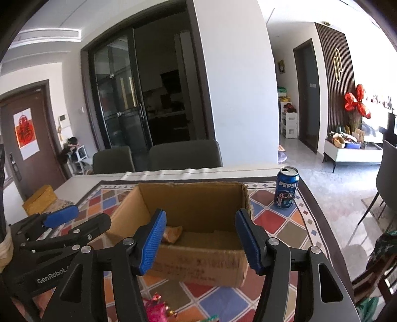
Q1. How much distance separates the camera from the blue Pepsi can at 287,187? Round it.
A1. approximately 0.35 m

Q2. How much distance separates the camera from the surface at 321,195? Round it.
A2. approximately 1.30 m

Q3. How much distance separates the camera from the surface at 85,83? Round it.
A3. approximately 1.28 m

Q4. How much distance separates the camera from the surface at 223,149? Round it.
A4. approximately 1.41 m

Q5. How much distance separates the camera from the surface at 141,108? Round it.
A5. approximately 1.44 m

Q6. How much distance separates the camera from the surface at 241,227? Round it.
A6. approximately 0.10 m

